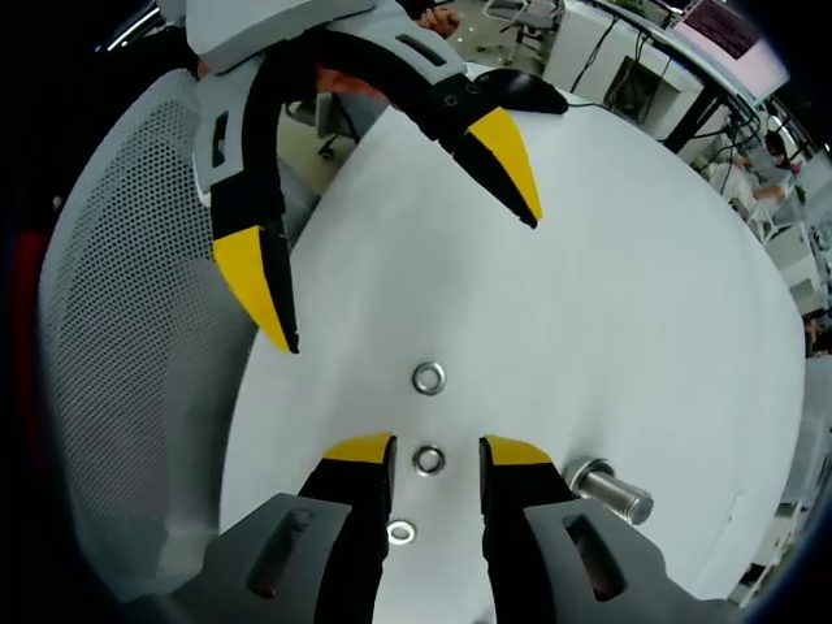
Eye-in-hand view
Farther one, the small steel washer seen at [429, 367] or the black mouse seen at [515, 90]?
The black mouse sits farther back.
